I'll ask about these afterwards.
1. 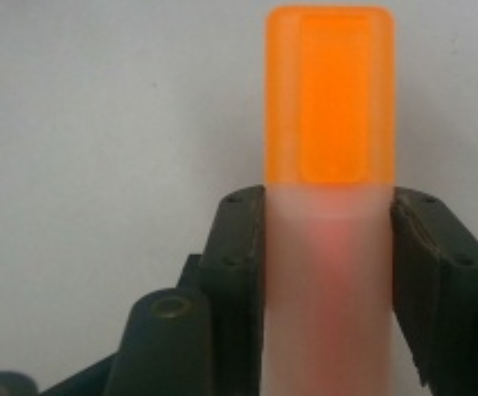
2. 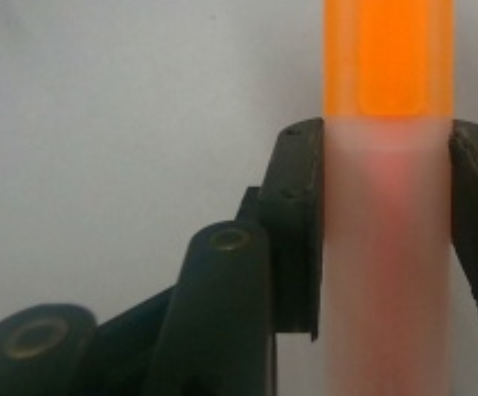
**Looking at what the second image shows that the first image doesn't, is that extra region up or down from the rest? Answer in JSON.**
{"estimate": "down"}

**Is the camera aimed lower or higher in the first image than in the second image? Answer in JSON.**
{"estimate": "higher"}

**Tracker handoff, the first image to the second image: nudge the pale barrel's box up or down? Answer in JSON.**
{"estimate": "up"}

